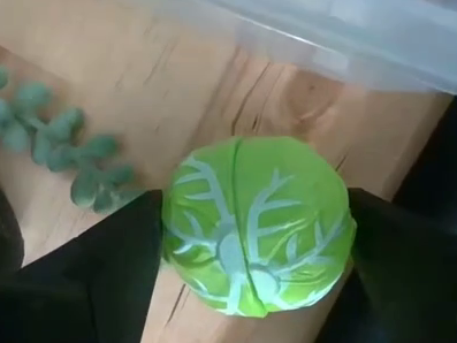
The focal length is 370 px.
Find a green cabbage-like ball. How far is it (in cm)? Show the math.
Position in the image: (258, 221)
Edges: (256, 138), (262, 316)
Apparent span = sqrt((262 - 256)**2 + (316 - 138)**2) = 178 px
Actual span ~ 4.4 cm
Depth = focal length * actual span / apparent span = 370 * 4.4 / 178 = 9.1 cm
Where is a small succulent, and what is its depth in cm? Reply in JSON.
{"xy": [5, 119], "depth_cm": 10.6}
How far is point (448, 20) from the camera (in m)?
0.118
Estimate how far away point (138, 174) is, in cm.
12.2
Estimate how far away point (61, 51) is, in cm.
12.3
